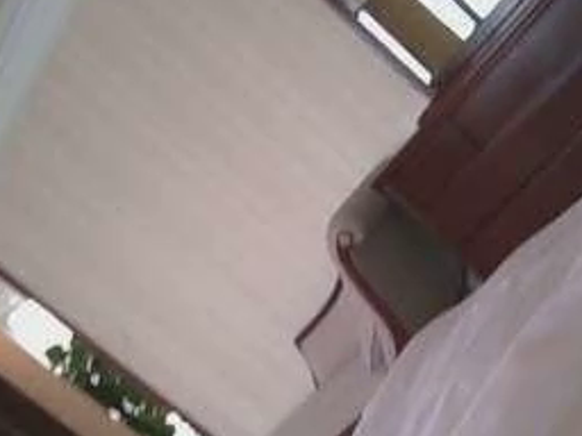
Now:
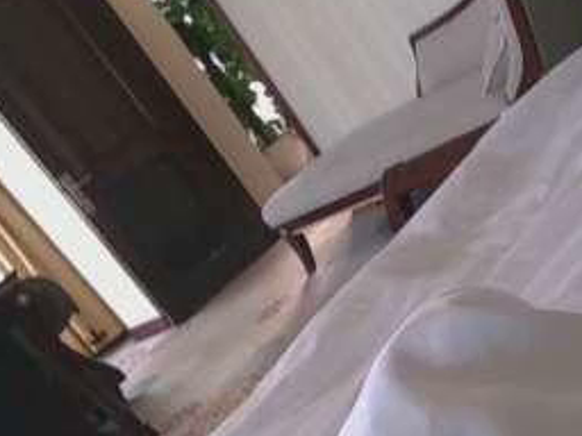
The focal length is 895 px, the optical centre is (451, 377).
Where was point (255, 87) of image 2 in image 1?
[171, 419]
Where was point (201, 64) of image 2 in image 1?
[115, 415]
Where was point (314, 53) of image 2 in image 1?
[215, 378]
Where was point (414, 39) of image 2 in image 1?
[299, 341]
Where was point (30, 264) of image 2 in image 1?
out of view
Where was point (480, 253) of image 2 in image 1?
out of view
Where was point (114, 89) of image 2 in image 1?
out of view
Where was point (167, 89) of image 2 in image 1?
out of view
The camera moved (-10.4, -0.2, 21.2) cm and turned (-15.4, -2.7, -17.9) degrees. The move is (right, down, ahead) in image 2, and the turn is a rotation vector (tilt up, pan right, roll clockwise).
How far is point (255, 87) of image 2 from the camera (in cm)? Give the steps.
In image 1: (171, 419)
Lens distortion: small
Without the rotation = (171, 419) rotated by (15.4, 2.7, 17.9) degrees = (246, 95)
Parallax in x = 246 - 255 = -9 px, too small to triangulate
Estimated depth ≈ 527.9 cm
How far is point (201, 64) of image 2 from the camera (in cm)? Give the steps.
In image 1: (115, 415)
Lens distortion: small
Without the rotation = (115, 415) rotated by (15.4, 2.7, 17.9) degrees = (192, 73)
Parallax in x = 192 - 201 = -9 px, too small to triangulate
Estimated depth ≈ 497.2 cm
